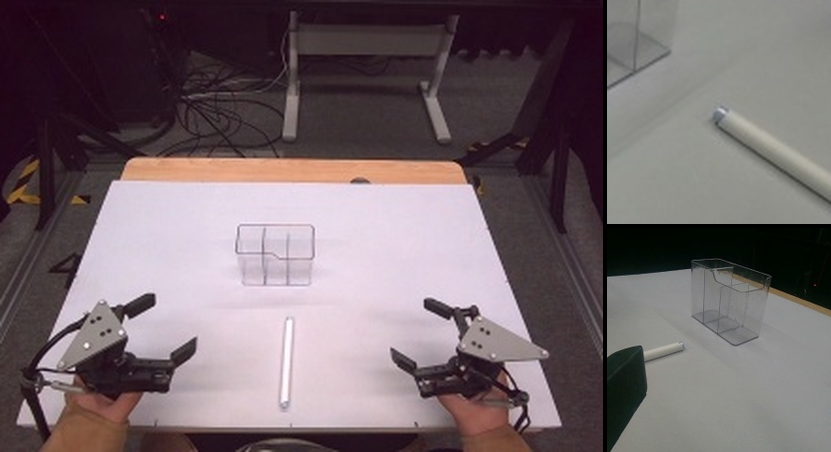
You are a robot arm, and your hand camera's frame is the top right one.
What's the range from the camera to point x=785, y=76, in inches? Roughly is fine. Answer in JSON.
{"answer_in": 14}
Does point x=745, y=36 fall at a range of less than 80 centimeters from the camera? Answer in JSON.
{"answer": true}
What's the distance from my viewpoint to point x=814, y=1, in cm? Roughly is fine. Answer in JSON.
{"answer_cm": 45}
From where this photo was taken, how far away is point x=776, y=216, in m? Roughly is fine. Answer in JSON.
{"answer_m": 0.26}
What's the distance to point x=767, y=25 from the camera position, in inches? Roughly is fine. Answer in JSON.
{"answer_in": 16}
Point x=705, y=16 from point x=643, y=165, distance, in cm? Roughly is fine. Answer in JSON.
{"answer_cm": 18}
